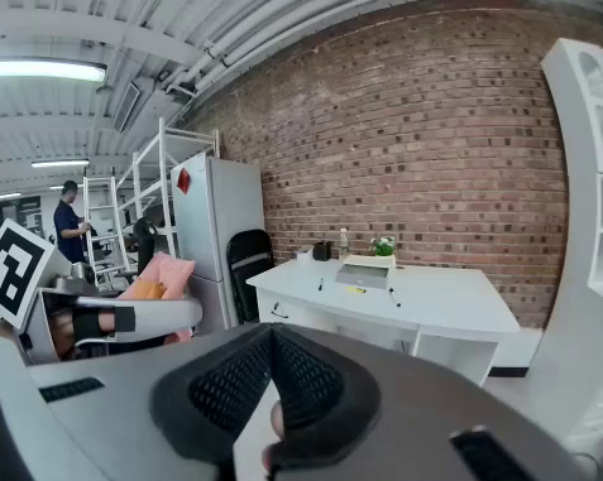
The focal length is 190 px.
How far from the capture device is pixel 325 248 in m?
1.32

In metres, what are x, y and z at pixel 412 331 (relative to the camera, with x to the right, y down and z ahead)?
(0.407, 0.328, 0.624)

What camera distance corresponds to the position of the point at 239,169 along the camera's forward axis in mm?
1299

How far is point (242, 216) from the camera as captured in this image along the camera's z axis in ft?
4.41

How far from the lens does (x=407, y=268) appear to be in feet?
3.54

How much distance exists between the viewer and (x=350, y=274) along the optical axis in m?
0.92

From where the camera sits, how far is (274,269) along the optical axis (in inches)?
48.26

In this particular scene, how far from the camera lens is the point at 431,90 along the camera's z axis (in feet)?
2.80

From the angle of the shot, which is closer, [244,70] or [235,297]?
[235,297]

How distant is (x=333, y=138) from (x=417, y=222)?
783 millimetres

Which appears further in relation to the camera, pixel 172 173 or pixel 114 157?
pixel 114 157

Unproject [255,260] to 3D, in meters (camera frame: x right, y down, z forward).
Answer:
(-0.346, 0.158, 1.431)

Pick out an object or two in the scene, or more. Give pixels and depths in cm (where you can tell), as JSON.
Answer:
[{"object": "desk", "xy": [426, 299], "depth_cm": 70.6}, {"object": "person", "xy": [68, 222]}]

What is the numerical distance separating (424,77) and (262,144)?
51.74 inches

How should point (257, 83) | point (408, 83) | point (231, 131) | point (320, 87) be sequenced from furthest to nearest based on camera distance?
point (231, 131) → point (257, 83) → point (320, 87) → point (408, 83)

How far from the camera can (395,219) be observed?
3.765 ft

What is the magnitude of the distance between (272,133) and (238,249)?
1.01m

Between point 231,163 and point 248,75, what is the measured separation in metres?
1.10
